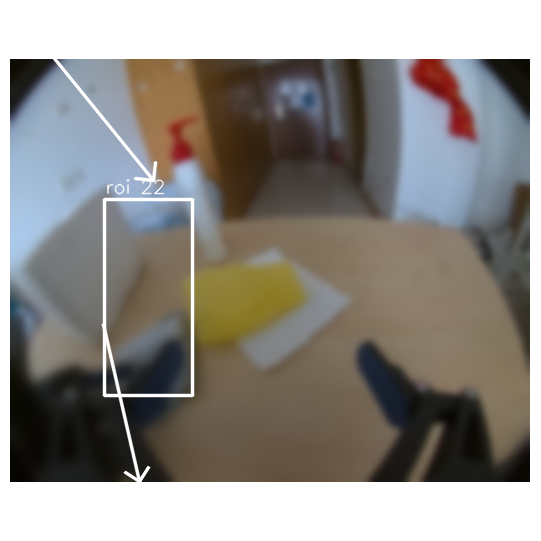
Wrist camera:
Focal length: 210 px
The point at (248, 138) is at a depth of 198.7cm.
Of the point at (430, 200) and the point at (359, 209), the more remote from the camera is the point at (359, 209).
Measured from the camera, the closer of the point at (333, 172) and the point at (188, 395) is the point at (188, 395).
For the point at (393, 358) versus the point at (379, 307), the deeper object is the point at (379, 307).
